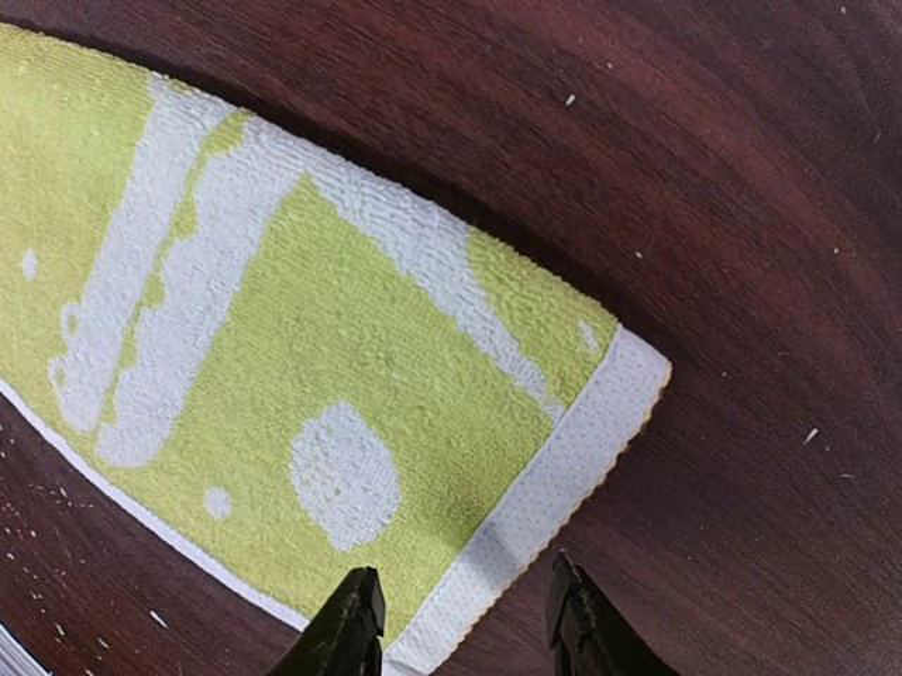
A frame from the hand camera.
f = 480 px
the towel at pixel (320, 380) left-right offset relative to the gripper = 3 centimeters to the left
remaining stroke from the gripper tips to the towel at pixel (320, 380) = 3 centimeters
